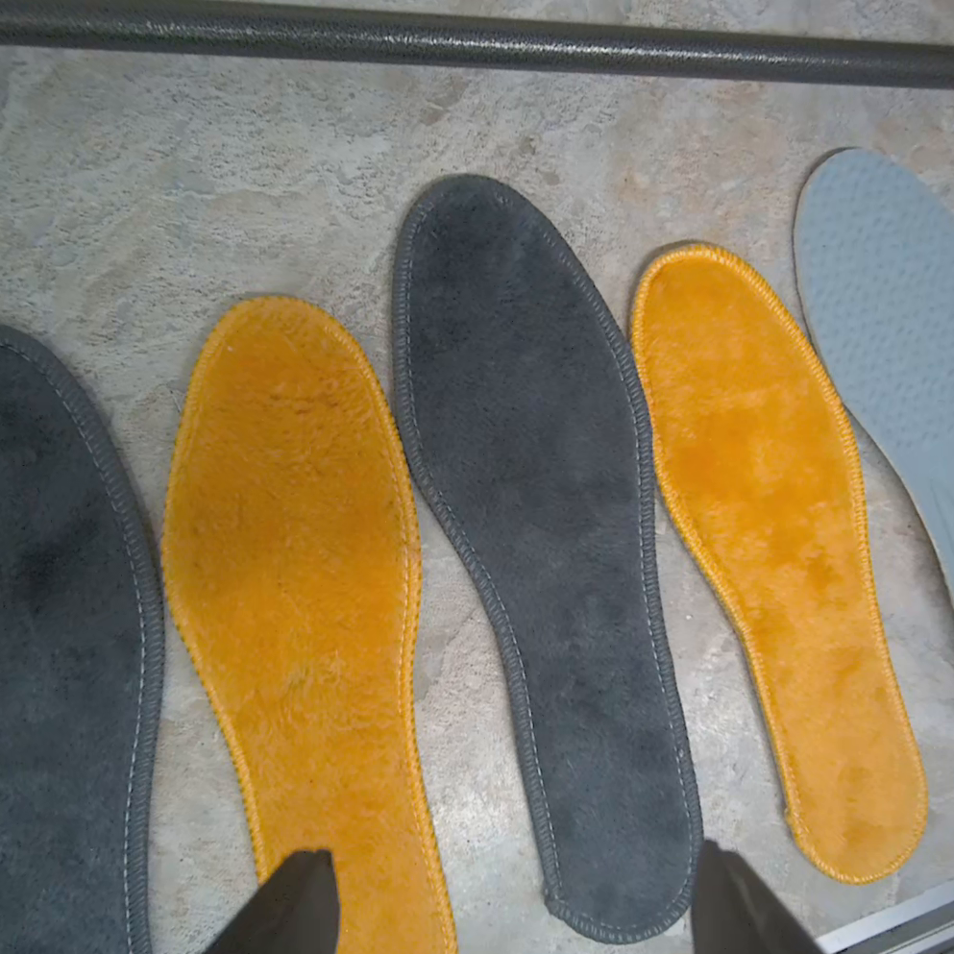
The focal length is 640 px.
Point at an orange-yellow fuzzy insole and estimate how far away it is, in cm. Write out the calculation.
Location: (751, 429)
Endpoints: (689, 247), (887, 873)
Apparent size = √((887 - 689)² + (873 - 247)²) = 657 px
True size ≈ 24.4 cm
Distance from the camera = focal length · true size / apparent size = 640 · 24.4 / 657 = 23.8 cm
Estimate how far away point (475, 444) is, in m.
0.223
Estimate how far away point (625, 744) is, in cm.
23.4
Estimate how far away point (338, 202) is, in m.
0.216
